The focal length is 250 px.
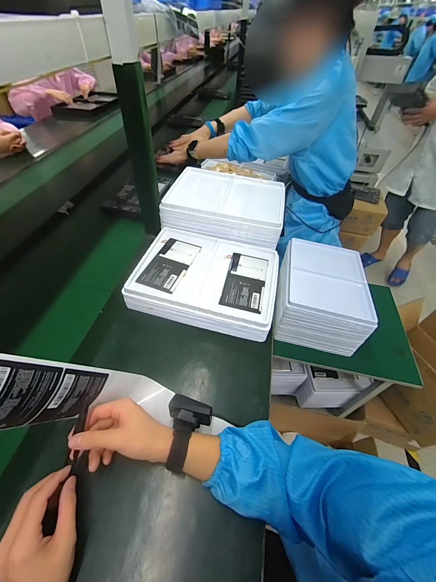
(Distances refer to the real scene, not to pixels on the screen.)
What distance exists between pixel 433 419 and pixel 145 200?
111.7cm

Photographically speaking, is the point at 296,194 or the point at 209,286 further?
the point at 296,194

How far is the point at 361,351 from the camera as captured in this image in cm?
78.5

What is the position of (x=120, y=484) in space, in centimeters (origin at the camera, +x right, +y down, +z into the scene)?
(-14.6, 28.6, 37.7)

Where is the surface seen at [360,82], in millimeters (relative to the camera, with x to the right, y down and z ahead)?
(935, -1372, 1620)

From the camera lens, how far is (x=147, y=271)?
574 millimetres

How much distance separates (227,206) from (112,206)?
392 millimetres

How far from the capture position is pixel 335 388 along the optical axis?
95.6cm

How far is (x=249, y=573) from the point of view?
346 mm

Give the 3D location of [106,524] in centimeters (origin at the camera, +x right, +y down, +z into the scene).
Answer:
(-15.6, 32.2, 35.3)

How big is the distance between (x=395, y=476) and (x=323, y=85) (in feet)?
3.179

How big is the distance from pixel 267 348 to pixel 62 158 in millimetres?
1272

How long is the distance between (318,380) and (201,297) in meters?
0.673

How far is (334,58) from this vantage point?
0.710m

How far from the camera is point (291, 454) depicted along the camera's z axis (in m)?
0.369

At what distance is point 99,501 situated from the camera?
363 millimetres

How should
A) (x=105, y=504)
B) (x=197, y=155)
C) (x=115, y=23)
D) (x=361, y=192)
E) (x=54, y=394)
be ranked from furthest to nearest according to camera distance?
(x=361, y=192) > (x=197, y=155) > (x=115, y=23) > (x=105, y=504) > (x=54, y=394)

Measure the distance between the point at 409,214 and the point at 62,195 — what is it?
6.007 ft

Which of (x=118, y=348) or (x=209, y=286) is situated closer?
(x=118, y=348)

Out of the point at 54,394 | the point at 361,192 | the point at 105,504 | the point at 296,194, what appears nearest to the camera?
the point at 54,394

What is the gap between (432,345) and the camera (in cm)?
103.2

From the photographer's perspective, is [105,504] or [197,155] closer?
[105,504]

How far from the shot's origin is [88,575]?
0.323 m
